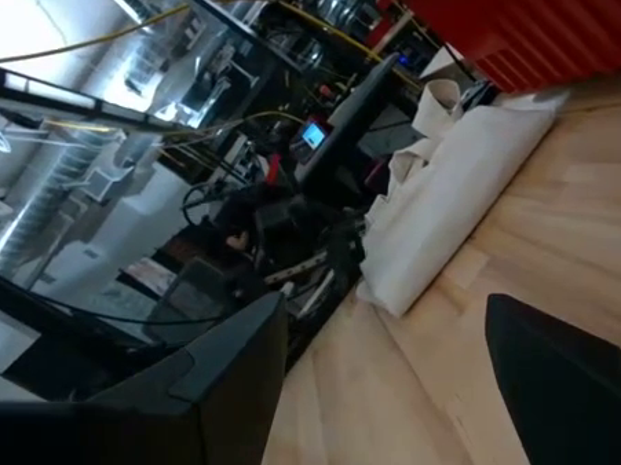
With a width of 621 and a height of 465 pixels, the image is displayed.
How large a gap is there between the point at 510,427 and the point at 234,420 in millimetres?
282

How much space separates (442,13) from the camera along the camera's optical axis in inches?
19.58

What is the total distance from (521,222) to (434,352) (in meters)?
0.159

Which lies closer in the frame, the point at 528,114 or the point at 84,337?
the point at 528,114

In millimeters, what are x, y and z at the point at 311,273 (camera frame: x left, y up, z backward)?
(-3, -57, -616)

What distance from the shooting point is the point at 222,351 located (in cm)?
7.3

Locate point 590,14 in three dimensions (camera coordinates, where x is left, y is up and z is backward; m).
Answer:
(-0.231, 0.181, -0.347)

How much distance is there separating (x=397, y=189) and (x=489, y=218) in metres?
0.245

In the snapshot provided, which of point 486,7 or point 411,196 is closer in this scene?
point 486,7

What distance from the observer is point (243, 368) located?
74 millimetres

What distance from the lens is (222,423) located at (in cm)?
6.7

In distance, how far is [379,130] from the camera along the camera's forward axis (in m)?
1.082

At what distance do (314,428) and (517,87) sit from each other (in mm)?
494

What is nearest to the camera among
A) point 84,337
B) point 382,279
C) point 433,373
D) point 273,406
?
point 273,406

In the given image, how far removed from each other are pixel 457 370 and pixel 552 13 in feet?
1.073

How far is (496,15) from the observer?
0.436 m

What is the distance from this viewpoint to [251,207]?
652mm

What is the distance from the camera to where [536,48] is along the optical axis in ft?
1.441

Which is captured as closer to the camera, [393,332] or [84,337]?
[393,332]

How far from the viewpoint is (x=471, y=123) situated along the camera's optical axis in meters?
0.599

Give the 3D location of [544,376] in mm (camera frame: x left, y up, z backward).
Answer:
(-42, -26, -76)

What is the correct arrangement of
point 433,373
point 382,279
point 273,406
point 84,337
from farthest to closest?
point 84,337 > point 382,279 > point 433,373 > point 273,406
